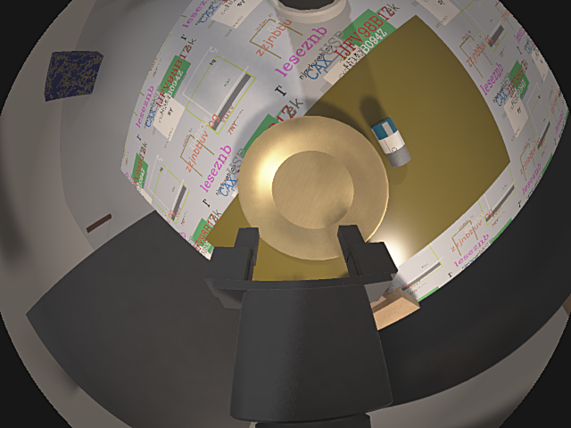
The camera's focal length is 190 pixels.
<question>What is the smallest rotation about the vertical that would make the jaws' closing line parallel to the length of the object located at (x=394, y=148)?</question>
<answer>Approx. 55 deg.</answer>
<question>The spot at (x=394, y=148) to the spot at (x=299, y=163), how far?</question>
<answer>Approx. 109 mm.</answer>
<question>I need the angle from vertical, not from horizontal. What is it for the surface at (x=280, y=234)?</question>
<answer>Approx. 64 deg.</answer>
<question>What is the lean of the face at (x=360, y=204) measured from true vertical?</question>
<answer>Approx. 65 deg.</answer>
